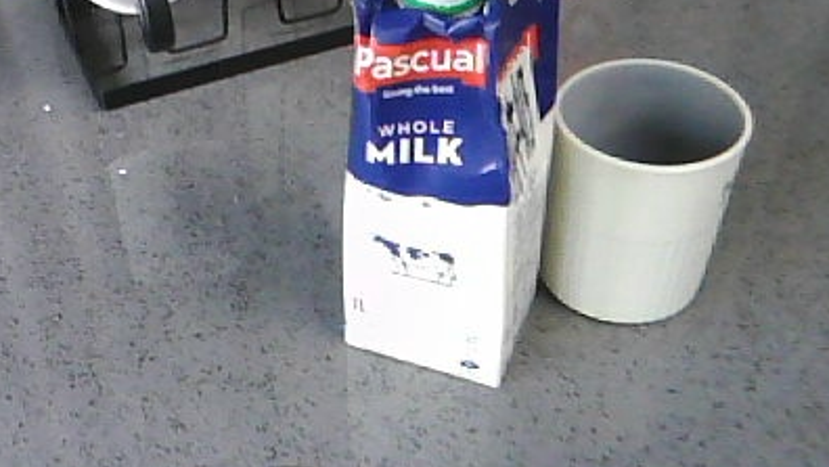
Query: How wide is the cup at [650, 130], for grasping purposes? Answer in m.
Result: about 0.076 m
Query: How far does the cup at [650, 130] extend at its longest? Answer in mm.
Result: about 121 mm
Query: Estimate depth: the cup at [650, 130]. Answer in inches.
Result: about 19.4 in
